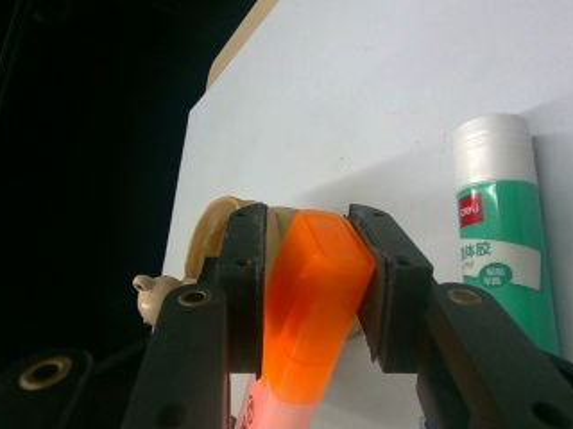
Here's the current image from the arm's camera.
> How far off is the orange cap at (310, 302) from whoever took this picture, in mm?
Estimated at 83 millimetres.
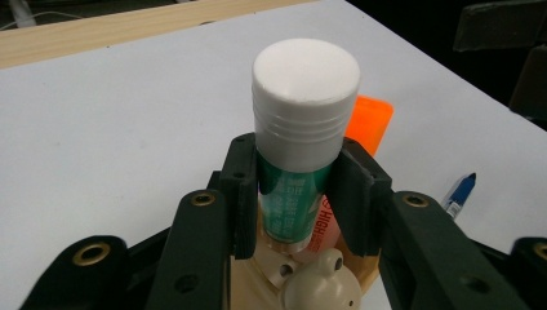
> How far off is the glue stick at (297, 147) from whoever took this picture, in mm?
Estimated at 67 millimetres.
